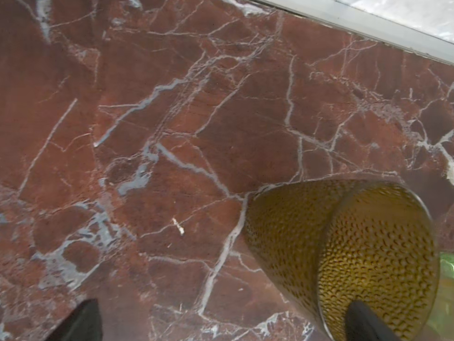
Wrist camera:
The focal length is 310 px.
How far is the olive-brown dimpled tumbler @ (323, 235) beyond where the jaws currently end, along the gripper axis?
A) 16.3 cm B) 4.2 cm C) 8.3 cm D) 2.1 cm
B)
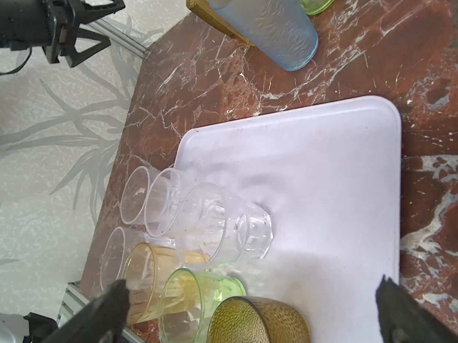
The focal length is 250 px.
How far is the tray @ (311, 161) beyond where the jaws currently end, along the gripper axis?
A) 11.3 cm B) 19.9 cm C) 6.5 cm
B)
